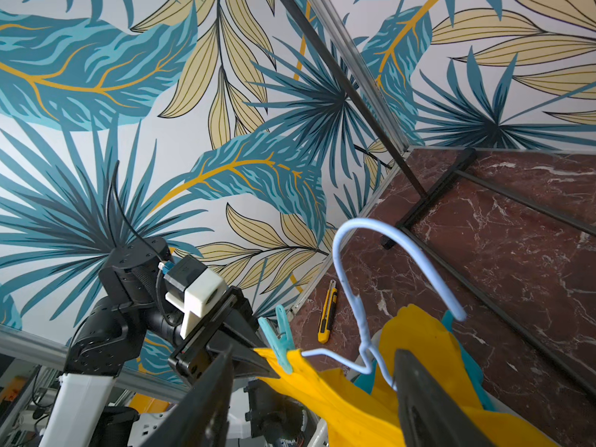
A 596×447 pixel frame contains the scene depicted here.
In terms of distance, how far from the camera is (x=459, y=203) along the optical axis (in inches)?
22.92

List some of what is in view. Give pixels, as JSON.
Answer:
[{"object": "hanger", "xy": [364, 221]}]

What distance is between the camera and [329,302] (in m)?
0.677

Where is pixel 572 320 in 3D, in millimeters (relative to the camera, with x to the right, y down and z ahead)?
(410, 135, 351)

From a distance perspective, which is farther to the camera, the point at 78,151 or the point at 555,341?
the point at 78,151

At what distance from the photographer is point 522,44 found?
1.375 ft

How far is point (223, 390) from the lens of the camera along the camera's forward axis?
0.087m

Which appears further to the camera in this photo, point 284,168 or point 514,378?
point 284,168

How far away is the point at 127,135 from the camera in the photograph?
1.841 ft

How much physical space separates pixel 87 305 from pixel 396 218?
0.800 meters

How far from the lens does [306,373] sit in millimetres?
218

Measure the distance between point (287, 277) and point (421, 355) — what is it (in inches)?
21.20

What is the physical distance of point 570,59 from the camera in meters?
0.387

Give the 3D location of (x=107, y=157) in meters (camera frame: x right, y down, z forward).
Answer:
(-0.402, -0.132, 0.557)

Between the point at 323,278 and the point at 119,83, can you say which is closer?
the point at 119,83

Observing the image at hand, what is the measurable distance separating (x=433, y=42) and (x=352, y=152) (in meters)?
0.341

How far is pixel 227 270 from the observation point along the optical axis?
742 mm

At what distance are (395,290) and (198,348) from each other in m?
0.454
